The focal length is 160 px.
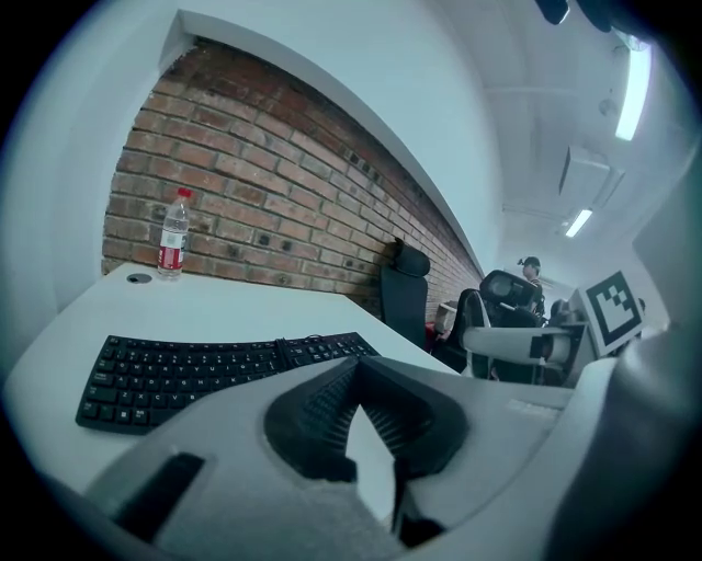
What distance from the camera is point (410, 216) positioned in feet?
2.951

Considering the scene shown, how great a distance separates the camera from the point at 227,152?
32.7cm

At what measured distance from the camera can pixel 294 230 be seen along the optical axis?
1.762 ft

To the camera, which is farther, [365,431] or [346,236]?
[346,236]

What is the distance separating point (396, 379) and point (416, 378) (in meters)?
0.010

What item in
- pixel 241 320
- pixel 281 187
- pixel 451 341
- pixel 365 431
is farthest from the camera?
pixel 451 341

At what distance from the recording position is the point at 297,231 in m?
0.546

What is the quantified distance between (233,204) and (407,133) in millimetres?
665

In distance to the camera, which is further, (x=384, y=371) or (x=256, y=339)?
(x=256, y=339)

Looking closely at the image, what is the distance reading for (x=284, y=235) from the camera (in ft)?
1.711

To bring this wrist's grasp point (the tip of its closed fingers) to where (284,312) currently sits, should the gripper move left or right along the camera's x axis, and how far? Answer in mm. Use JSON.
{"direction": "left", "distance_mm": 189}

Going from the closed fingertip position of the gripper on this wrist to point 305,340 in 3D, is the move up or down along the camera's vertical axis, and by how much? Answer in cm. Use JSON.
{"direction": "down", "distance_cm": 5.5}

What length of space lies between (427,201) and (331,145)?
717mm

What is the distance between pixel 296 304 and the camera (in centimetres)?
48.5

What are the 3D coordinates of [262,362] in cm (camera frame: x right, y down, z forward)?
(-12.6, 11.4, 19.8)

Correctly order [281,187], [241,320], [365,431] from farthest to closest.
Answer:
[281,187] > [241,320] > [365,431]

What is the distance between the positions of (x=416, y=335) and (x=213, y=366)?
89.7 centimetres

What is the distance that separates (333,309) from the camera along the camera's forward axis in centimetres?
55.2

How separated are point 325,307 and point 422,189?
2.662 ft

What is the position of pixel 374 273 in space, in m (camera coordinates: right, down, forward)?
(0.108, -0.033, 0.861)

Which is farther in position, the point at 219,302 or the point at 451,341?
the point at 451,341

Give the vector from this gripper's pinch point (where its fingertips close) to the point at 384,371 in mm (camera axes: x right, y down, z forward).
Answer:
(9, -1, -24)

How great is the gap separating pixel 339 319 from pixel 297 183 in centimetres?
46.2

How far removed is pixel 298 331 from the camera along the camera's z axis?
0.352 meters

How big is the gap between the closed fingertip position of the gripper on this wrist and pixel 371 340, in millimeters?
342

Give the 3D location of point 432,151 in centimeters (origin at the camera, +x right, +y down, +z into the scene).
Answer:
(37.2, -60.7, 62.5)

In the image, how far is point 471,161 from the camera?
0.933 metres
